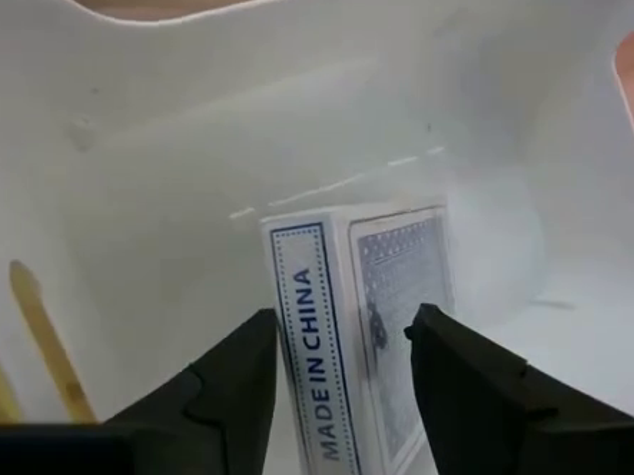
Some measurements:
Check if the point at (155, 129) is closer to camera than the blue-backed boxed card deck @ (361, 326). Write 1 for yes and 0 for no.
0
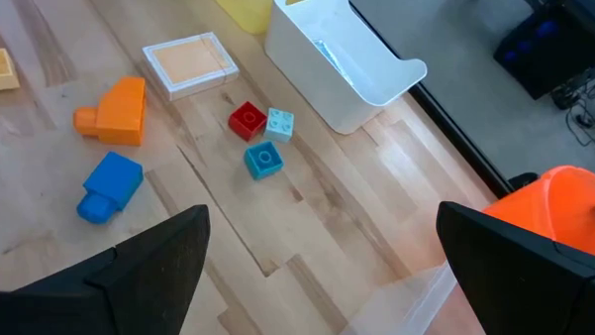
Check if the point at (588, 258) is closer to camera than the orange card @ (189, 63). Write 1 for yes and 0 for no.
1
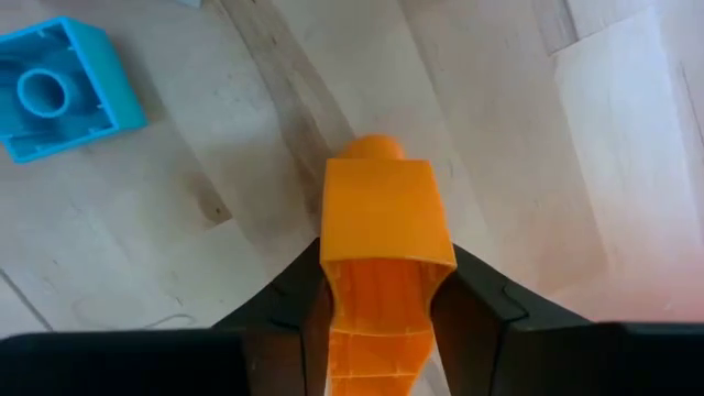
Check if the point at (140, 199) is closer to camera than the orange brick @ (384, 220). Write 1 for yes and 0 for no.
0
